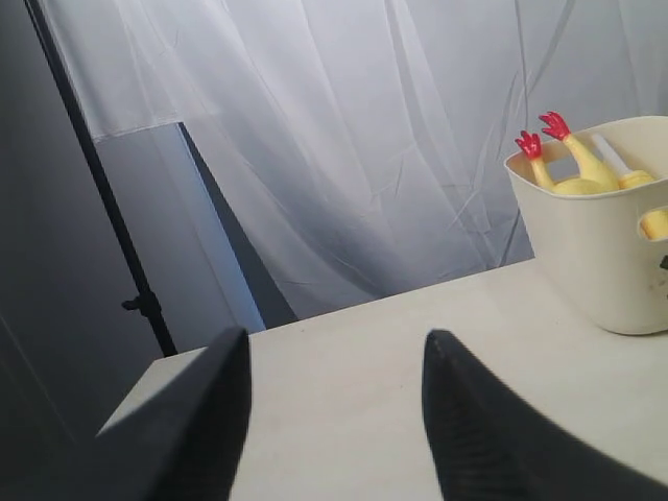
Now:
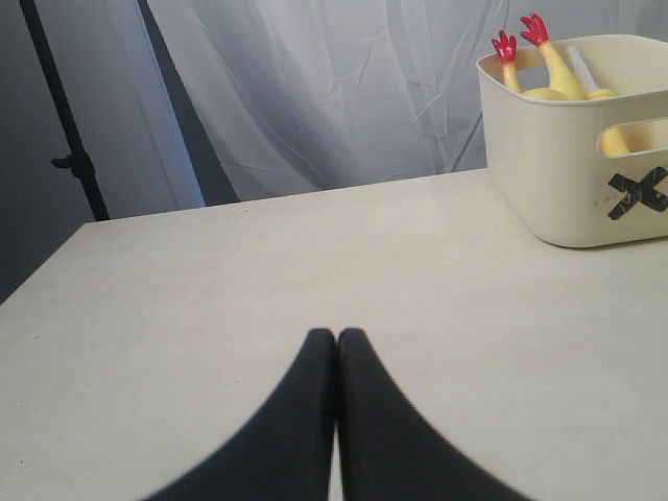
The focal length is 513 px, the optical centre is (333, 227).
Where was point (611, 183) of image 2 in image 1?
[662, 265]
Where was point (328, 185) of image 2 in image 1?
[381, 292]
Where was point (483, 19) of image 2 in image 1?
[504, 120]
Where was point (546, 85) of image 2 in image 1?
[577, 174]
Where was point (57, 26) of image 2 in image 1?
[123, 183]
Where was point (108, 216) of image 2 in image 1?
[175, 350]
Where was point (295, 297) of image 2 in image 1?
[362, 418]
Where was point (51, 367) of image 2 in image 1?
out of view
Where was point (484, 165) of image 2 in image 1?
[532, 255]
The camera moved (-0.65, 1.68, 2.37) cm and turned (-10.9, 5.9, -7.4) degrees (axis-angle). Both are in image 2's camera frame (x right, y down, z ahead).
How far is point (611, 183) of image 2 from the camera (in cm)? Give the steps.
Same point in image 1: (662, 265)
Lens distortion: small
With the camera's turn undone = (662, 265) rotated by (10.9, -5.9, 7.4) degrees = (590, 204)
Shift in x = 590 - 611 = -21 px
Pixels from centre = 590 - 333 = 257 px
Depth = (focal length * move right - pixels from centre * move ahead) / shift = (513 * (-0.65) - 257 * 2.37) / (-21) = (-333.45 - 609.09) / (-21) = -942.54 / (-21) = 44.9 cm
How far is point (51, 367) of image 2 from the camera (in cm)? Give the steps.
Same point in image 1: out of view, so can't triangulate
Estimated depth ~ 47.9 cm
